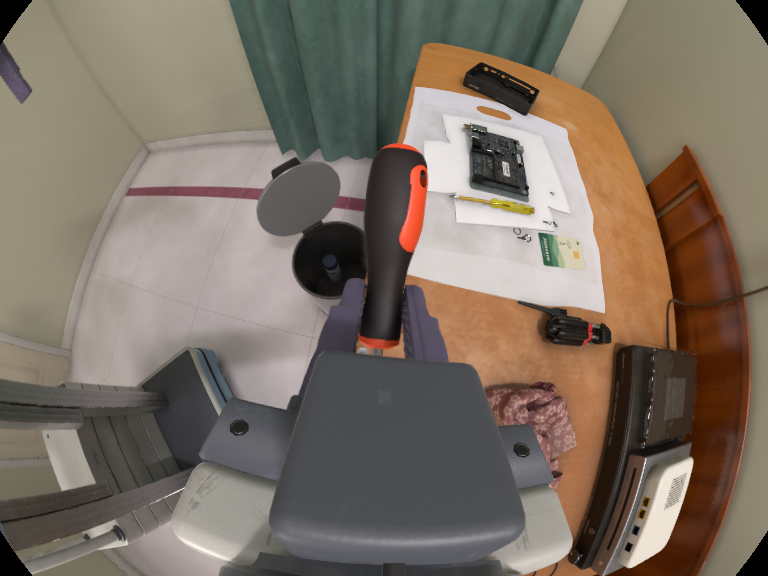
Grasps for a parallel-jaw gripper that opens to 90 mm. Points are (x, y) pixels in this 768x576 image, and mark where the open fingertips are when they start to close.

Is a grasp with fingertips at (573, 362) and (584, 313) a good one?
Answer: Yes

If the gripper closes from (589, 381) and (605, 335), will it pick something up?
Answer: No

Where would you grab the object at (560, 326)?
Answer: [[571, 355], [573, 317]]

